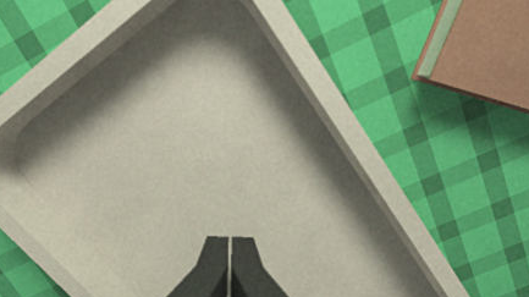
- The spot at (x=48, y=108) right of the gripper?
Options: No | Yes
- No
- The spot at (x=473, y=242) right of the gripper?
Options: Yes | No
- Yes
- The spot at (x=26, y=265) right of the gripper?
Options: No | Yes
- No
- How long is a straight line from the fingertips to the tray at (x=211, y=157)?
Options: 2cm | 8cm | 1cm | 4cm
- 4cm
